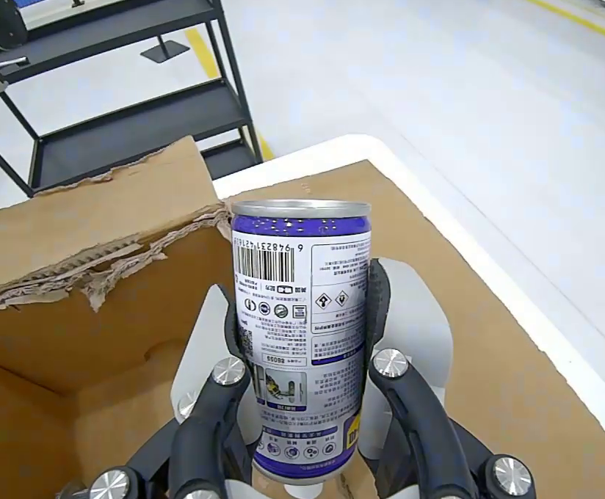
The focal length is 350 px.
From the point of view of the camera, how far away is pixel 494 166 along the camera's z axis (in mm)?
1455

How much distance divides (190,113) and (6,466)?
135.4 centimetres

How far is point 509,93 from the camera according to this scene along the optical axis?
1.76m

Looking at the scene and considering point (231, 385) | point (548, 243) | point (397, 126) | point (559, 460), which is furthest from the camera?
point (397, 126)

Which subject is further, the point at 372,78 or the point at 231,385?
the point at 372,78

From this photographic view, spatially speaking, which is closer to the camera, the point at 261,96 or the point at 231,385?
the point at 231,385

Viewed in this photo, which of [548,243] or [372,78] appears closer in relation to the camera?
[548,243]

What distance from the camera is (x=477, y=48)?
2086mm

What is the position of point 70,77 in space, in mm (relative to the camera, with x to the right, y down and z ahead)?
(-1482, -1080, 2443)

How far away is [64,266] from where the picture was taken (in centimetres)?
26.6

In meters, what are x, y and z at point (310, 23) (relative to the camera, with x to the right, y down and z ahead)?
(0.031, -1.533, 2.556)

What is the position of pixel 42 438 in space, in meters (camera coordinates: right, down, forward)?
(-0.227, 0.165, 0.307)

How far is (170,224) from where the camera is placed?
0.884 ft

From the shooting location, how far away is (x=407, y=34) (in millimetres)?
2297

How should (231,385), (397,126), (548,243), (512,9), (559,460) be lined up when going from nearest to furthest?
(231,385)
(559,460)
(548,243)
(397,126)
(512,9)

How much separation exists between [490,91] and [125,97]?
2.00 metres

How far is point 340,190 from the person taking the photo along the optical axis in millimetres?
497

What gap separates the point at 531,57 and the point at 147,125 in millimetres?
2053

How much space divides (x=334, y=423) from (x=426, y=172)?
4.942ft

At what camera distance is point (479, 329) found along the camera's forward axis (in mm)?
338

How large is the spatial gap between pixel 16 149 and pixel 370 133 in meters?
1.81

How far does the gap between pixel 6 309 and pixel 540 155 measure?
1755 millimetres

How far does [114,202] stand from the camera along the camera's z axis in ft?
0.99
